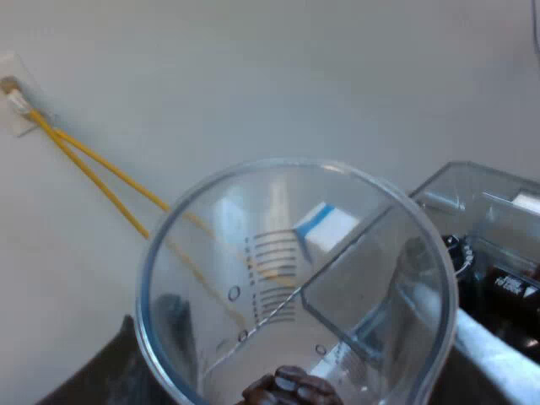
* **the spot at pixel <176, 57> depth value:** 94.0 cm
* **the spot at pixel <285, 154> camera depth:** 113.6 cm
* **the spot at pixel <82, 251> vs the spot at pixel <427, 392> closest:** the spot at pixel <427, 392>
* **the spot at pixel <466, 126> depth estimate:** 117.5 cm
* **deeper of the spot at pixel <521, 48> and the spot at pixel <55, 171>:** the spot at pixel <521, 48>
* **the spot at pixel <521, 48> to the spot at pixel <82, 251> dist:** 101.0 cm
